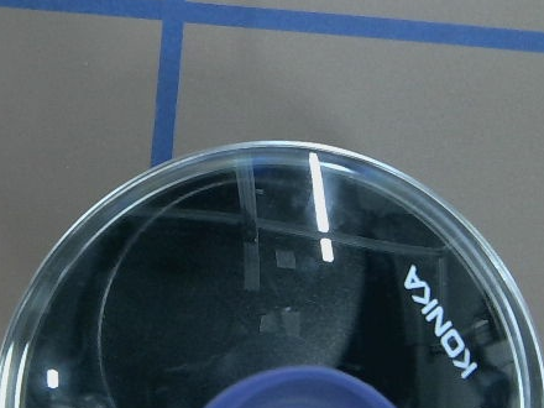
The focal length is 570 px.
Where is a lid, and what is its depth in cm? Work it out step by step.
Pixel: (343, 275)
Edges: (24, 298), (521, 298)
Apparent size = 521 - 24 = 497 px
Real size ≈ 18.3 cm
Depth = focal length * real size / apparent size = 570 * 18.3 / 497 = 21.0 cm
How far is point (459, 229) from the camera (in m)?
0.218
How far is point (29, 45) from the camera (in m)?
0.276
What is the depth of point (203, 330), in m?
0.226
